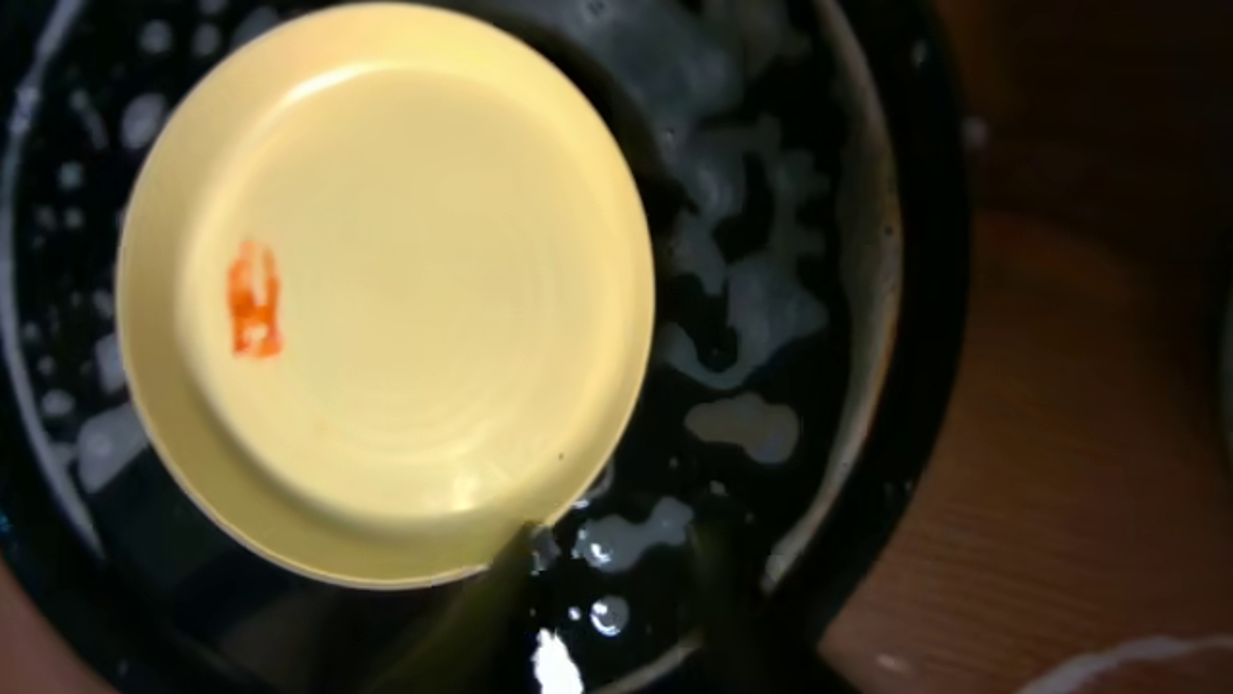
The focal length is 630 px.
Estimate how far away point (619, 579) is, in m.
0.210
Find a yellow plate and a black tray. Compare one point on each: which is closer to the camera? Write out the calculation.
Yellow plate: at (386, 290), depth ≈ 22.2 cm
Black tray: at (914, 290), depth ≈ 19.1 cm
Comparison: 19.1 < 22.2
Closer: black tray
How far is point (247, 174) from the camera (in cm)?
22.6
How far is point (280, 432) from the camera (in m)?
0.230
